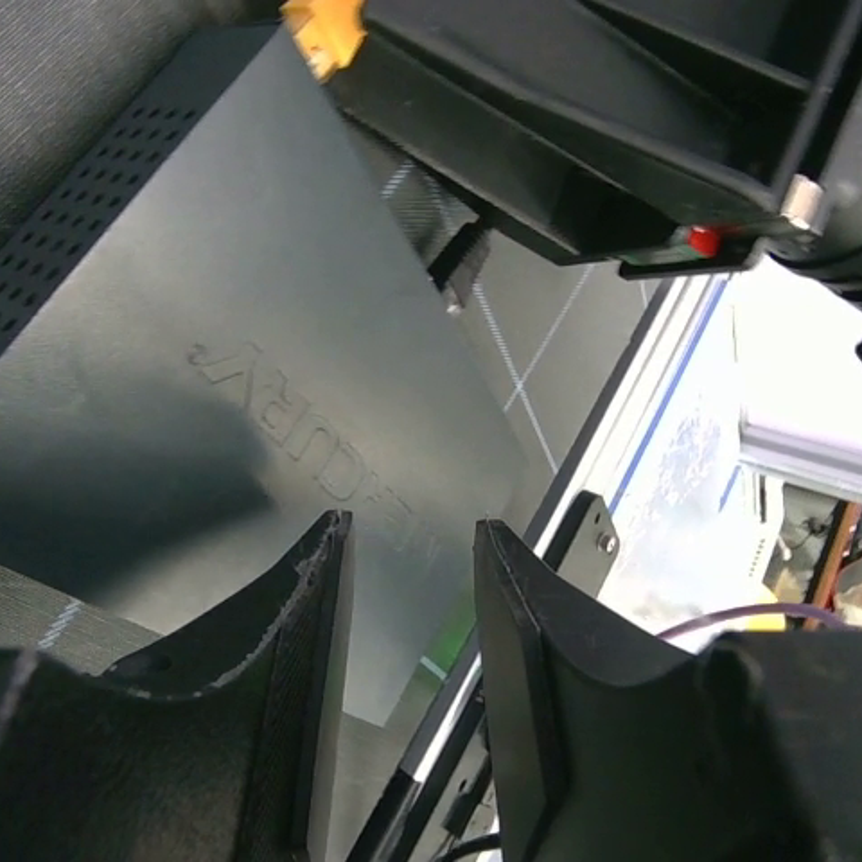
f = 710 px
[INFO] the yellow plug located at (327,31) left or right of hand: left
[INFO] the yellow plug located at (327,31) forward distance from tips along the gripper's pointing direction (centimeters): 6.5
